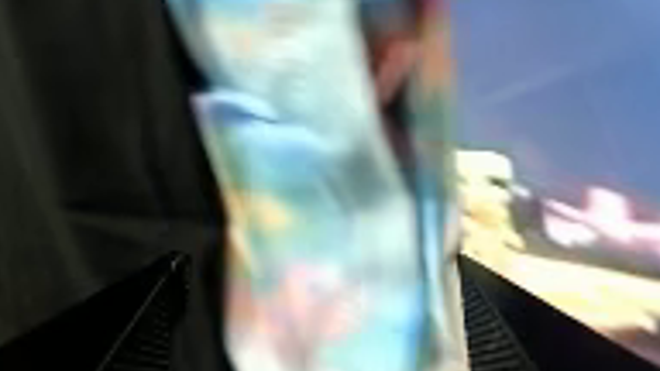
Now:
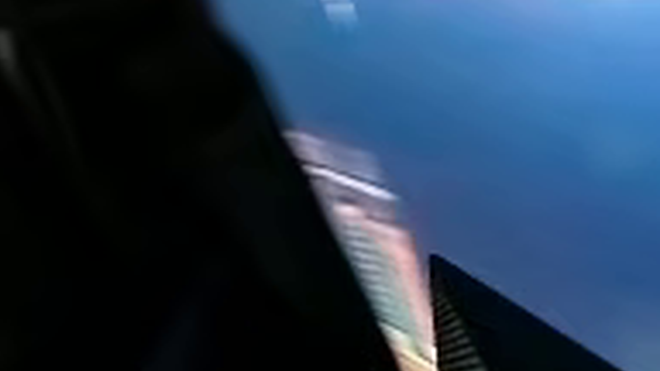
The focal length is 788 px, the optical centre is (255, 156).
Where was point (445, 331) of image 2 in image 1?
on the gripper
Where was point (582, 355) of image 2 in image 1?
on the gripper
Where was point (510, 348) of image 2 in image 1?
on the gripper
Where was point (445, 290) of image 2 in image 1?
on the gripper
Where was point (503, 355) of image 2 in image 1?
on the gripper
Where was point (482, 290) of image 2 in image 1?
on the gripper
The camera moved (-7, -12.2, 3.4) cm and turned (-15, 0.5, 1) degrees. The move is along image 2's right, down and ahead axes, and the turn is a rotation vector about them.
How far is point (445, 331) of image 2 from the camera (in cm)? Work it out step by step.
In image 1: it moves with the camera, so can't triangulate
Estimated depth ≈ 15.1 cm
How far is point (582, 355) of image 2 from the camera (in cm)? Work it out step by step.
In image 1: it moves with the camera, so can't triangulate
Estimated depth ≈ 11.7 cm
